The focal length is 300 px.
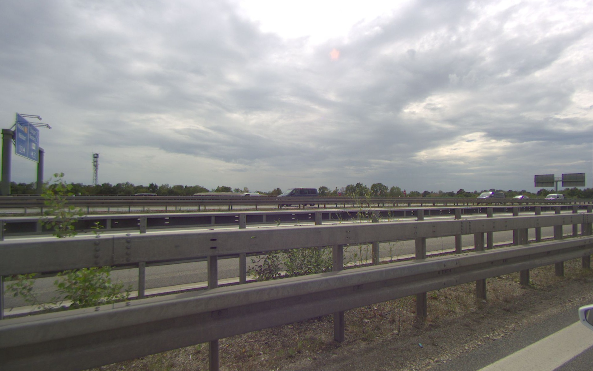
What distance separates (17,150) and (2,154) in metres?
2.55

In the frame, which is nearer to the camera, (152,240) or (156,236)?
(152,240)

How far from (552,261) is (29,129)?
48.2 m

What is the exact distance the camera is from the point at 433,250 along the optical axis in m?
7.36

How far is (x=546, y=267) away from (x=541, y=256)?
199 cm

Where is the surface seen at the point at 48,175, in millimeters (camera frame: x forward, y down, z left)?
(3028, -119, 2489)

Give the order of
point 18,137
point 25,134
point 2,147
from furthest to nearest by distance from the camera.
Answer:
point 25,134 → point 18,137 → point 2,147

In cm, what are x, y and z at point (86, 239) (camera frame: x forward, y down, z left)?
(790, 130, 551)

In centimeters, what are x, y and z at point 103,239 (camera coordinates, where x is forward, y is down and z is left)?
(811, 132, 519)

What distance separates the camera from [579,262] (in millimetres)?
6436

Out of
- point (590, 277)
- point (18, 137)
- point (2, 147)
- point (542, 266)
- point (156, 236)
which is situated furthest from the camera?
point (18, 137)

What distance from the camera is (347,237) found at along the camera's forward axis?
3002 mm

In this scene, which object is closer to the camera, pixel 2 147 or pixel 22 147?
pixel 2 147

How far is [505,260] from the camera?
4.09 meters

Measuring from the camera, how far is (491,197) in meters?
37.3

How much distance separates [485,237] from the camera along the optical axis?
7.73m

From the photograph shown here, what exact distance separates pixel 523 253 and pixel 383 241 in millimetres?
2328

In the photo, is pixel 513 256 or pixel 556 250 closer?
pixel 513 256

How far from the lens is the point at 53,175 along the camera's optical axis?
3068 millimetres

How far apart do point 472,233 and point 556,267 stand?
2787 mm

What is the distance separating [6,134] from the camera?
29.6 m

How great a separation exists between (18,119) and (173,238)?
36.0 m

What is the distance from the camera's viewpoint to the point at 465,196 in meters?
35.0
